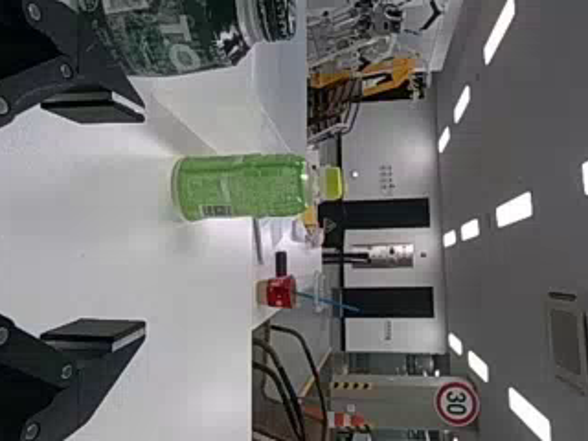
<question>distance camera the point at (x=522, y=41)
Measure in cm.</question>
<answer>~451.3 cm.</answer>
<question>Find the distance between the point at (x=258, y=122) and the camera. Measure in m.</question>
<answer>~0.386 m.</answer>
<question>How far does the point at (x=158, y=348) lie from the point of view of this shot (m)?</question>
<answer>~0.337 m.</answer>
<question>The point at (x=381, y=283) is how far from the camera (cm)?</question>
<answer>~1011.1 cm.</answer>
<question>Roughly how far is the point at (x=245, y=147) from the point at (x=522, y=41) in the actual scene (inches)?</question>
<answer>~209.6 in.</answer>
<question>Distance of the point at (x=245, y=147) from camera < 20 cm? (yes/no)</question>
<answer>No.</answer>
